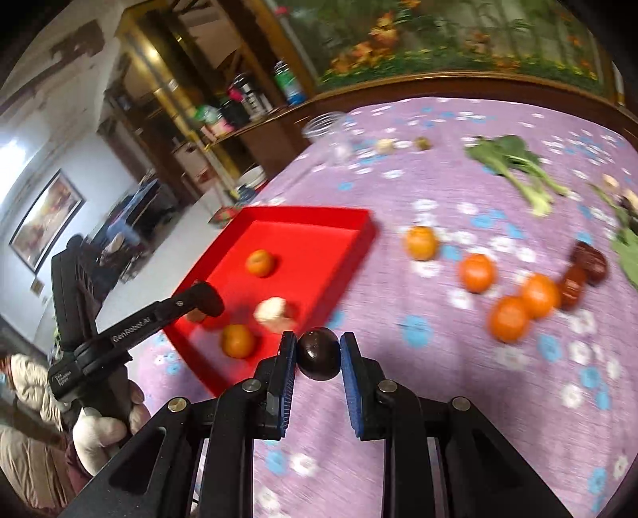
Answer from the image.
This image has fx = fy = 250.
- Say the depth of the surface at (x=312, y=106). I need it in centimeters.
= 122.9
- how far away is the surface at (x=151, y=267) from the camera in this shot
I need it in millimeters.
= 2625
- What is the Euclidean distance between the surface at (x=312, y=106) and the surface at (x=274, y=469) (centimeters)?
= 159.9
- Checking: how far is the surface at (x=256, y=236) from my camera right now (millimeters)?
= 370
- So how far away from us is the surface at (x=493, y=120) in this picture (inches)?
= 12.6
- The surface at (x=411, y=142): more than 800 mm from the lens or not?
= no
